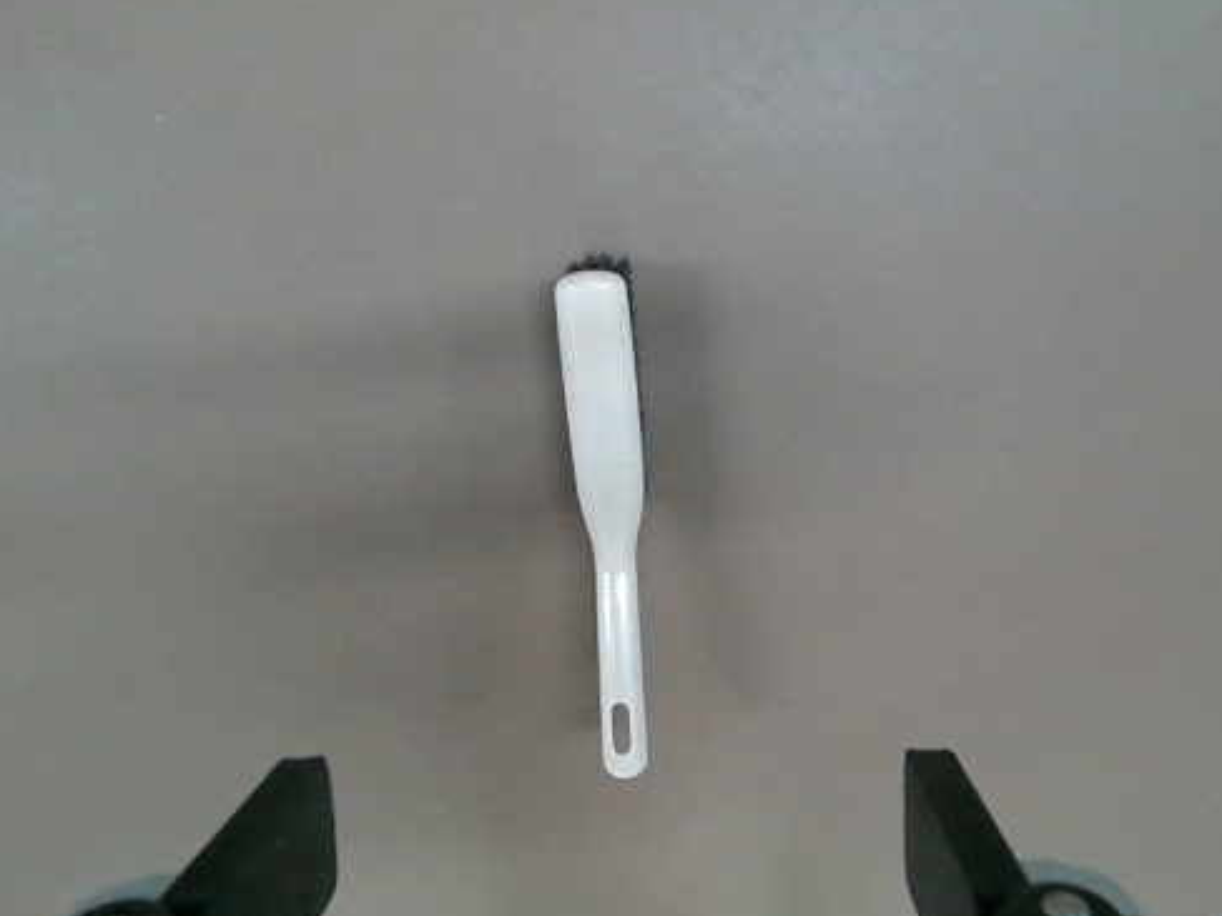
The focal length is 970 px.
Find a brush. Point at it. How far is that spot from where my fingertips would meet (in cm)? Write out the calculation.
Where the fingertips would meet: pixel (619, 769), depth ≈ 16.4 cm
Brush: pixel (595, 415), depth ≈ 53.5 cm
Ahead = object depth − fingertip depth = 53.5 − 16.4 = 37.1 cm
Right of the fingertips ≈ -3.8 cm
Down from the fingertips ≈ -6.0 cm
Total distance = √(ahead² + right² + down²) = √(37.1² + (-3.8)² + (-6.0)²) = 37.8 cm
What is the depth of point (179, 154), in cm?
53.9
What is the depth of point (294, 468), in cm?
58.2
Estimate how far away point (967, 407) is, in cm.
56.5
